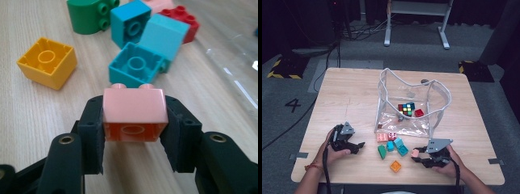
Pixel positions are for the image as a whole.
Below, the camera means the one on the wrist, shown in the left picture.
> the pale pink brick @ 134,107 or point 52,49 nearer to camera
the pale pink brick @ 134,107
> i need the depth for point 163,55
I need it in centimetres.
~13.6 cm
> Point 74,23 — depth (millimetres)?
~169 mm
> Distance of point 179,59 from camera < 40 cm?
yes
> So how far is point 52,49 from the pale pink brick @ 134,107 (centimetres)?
~10.2 cm
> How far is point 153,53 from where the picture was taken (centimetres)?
~13.7 cm
